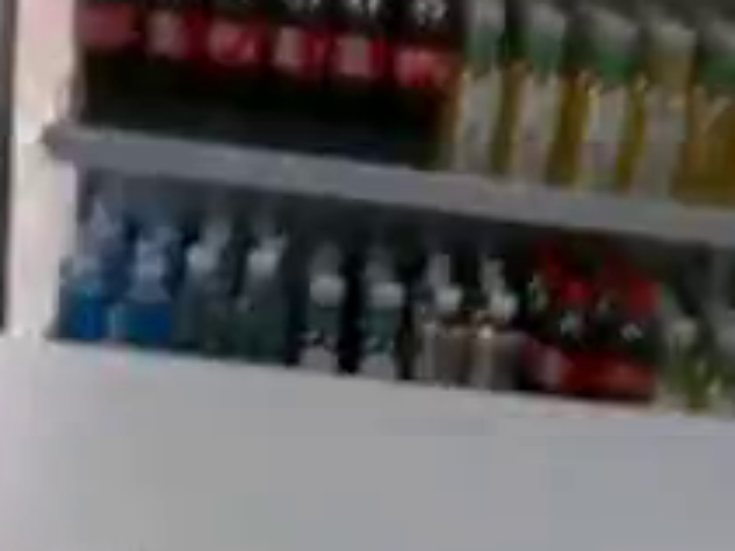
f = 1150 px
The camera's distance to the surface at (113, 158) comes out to 1.3 m.
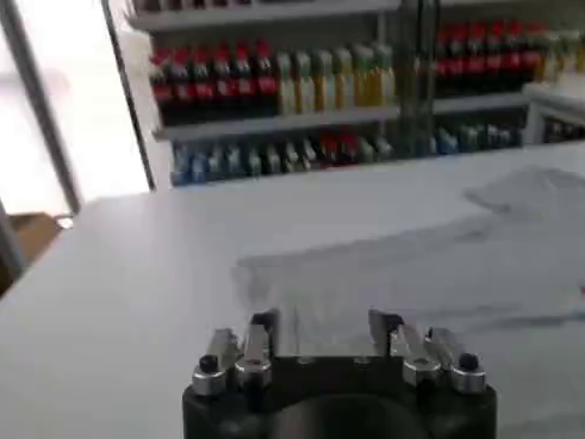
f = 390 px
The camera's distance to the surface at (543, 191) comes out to 0.6 m.
